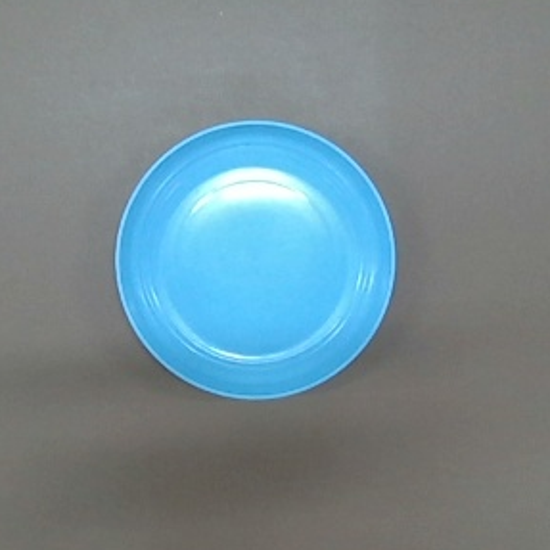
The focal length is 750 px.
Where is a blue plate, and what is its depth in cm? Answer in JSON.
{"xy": [253, 246], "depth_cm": 53.9}
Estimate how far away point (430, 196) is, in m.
0.55
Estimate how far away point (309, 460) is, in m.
0.57
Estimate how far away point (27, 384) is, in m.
0.56
